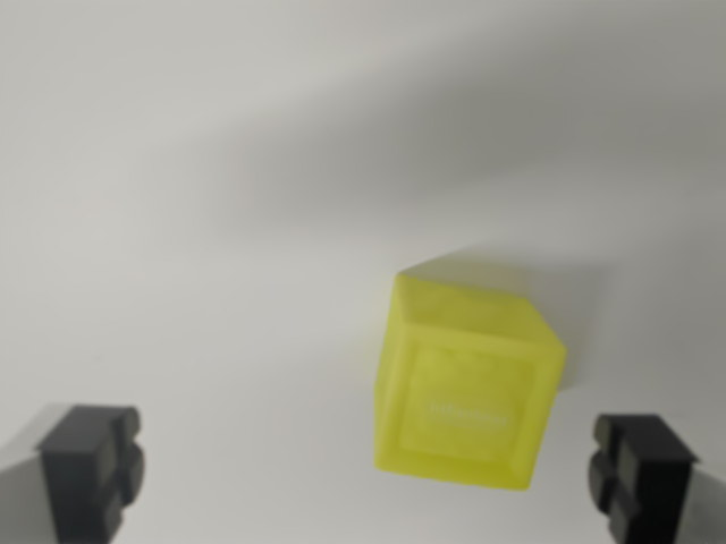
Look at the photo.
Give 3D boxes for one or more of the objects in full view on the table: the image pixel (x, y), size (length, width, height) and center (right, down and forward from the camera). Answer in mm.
yellow cube: [466, 384]; [57, 55, 54]; [35, 38, 217] mm

